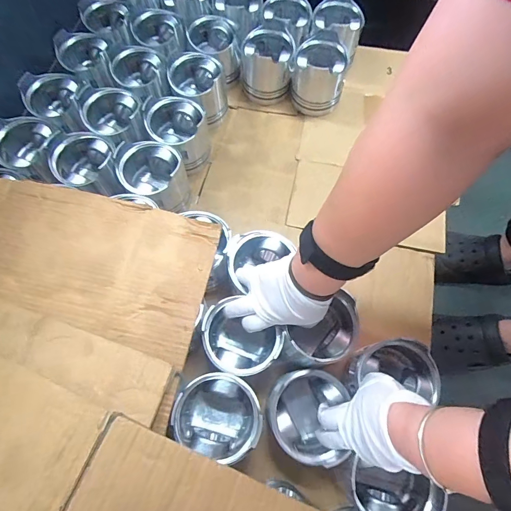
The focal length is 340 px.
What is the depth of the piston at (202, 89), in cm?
65.7
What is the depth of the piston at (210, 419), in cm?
43.5
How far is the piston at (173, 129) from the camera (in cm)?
61.8
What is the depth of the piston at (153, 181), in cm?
57.6
